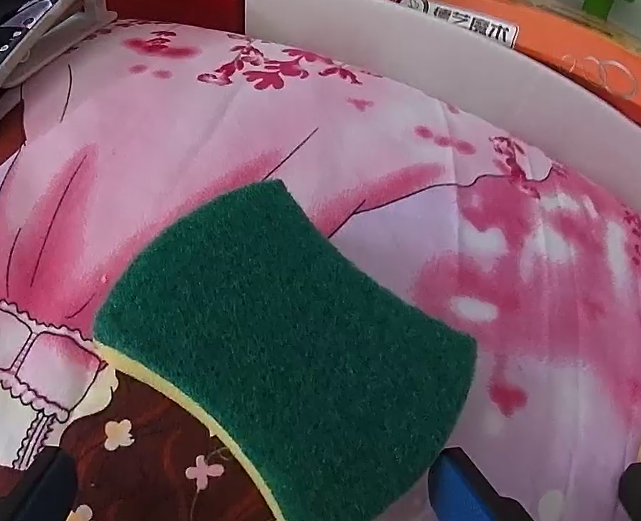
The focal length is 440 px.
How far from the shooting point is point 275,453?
3.82 inches

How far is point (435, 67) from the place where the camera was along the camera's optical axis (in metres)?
0.248

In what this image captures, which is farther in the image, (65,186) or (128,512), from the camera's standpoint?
(65,186)

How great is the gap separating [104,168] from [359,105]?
0.127 metres

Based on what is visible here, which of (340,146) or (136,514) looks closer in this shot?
(136,514)

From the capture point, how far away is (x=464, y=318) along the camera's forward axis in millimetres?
160

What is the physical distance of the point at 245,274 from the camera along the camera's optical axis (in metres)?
0.121

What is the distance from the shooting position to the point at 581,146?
241mm

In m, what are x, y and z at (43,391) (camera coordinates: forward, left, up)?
(0.117, 0.089, -0.040)

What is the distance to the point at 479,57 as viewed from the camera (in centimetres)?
23.4

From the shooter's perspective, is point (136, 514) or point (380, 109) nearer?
point (136, 514)

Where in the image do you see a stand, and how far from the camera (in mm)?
(58, 36), 223 mm

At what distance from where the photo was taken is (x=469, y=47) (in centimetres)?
23.1

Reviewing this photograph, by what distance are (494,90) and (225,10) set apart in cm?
18.0

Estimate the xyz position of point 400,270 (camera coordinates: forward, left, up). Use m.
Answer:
(0.166, -0.030, -0.003)

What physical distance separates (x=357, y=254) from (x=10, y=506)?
0.138m

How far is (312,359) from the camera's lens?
111mm

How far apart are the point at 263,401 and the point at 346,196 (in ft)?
0.336
